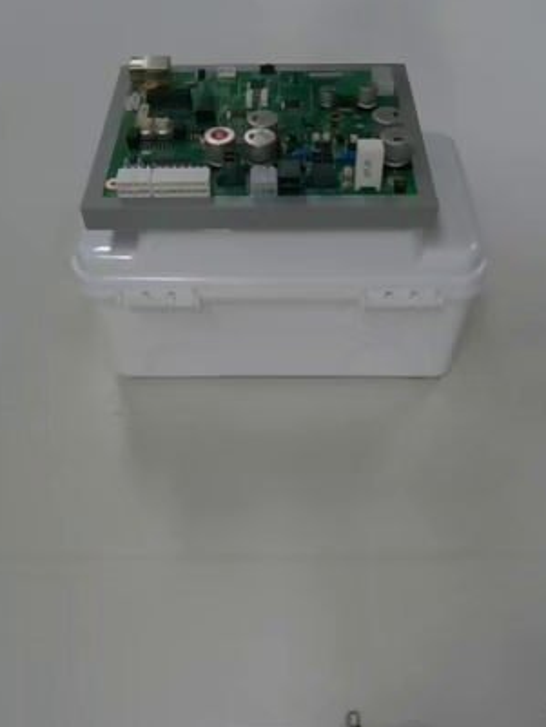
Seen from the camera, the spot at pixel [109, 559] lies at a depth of 16 inches.
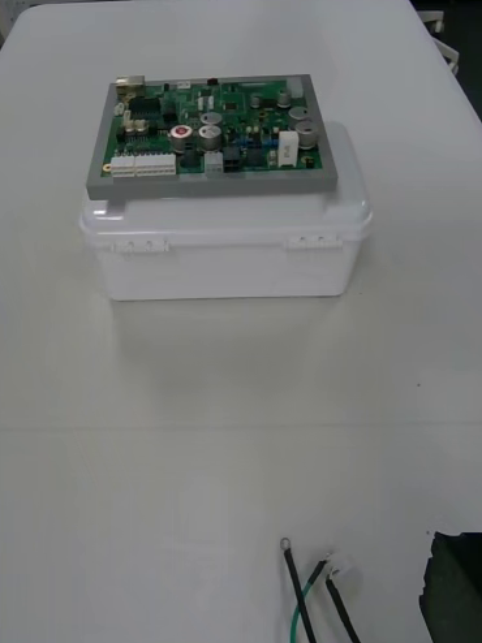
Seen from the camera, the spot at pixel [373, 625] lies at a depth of 13 inches.
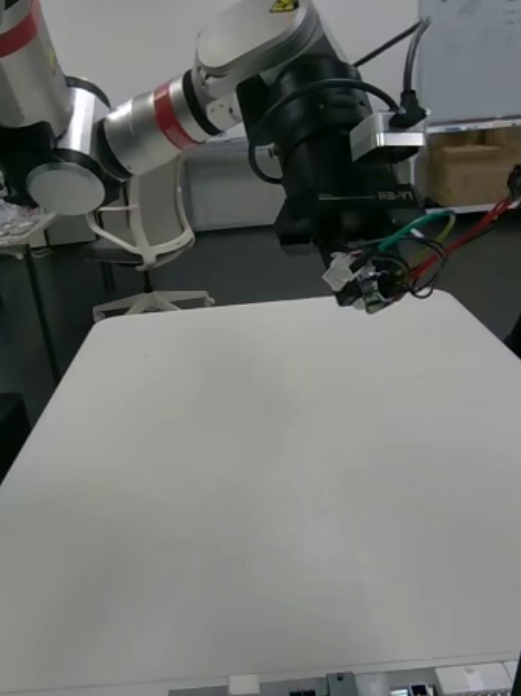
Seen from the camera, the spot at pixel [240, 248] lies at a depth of 186 inches.
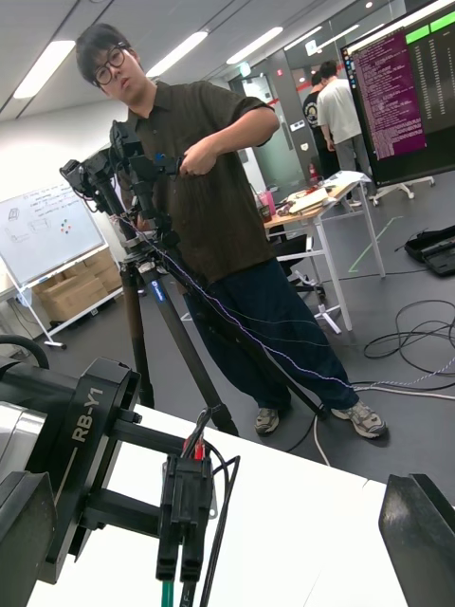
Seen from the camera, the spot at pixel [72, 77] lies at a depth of 171 inches.
